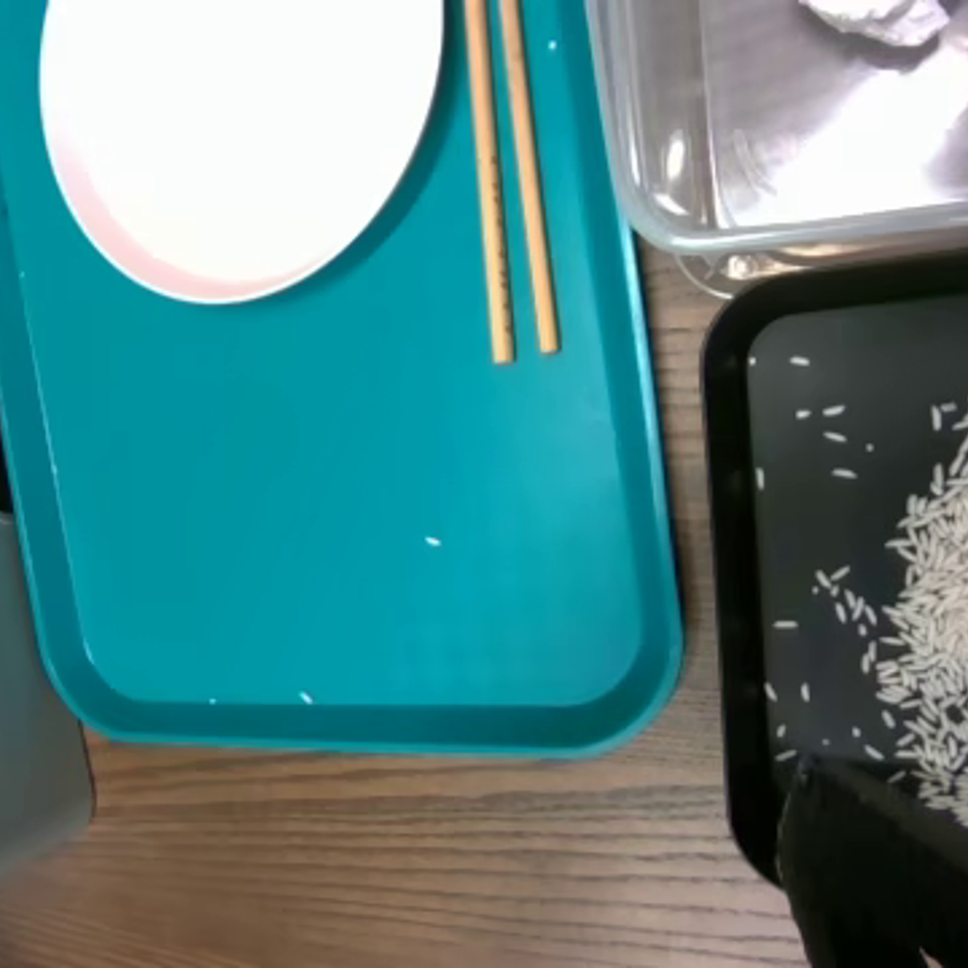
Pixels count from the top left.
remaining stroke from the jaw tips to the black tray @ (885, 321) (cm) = 19
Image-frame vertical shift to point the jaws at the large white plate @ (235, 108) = up
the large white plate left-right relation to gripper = left
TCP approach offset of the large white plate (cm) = 31
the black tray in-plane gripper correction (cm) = 16 to the right, 1 up
